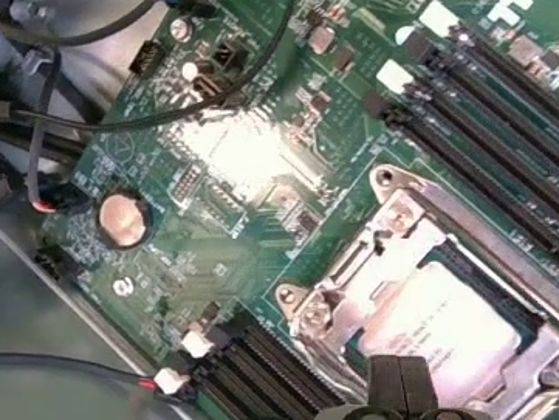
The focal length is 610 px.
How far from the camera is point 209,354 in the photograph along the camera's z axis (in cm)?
21.9

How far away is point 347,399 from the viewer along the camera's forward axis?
217mm

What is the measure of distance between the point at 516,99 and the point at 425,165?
0.113 ft

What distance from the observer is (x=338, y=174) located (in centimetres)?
20.4

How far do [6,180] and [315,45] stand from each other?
4.47 inches

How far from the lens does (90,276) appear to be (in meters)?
0.255

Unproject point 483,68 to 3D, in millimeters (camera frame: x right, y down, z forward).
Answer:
(60, -42, 174)

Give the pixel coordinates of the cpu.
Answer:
(437, 312)

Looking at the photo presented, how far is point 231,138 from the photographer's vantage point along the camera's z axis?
218 mm

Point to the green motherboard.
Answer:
(245, 155)

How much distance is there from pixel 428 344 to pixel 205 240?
0.090 m

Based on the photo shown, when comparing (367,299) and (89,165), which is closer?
(367,299)

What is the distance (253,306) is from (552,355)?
4.13 inches

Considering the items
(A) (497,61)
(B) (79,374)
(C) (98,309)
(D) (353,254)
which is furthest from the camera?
(C) (98,309)

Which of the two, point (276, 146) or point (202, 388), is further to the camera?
point (202, 388)

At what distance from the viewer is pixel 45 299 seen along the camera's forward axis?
0.247 m

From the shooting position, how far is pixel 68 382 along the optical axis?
0.223m

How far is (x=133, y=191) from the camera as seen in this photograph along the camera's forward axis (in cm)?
23.9

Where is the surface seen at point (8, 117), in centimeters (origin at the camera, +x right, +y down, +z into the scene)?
(-8.5, -2.9, 20.3)
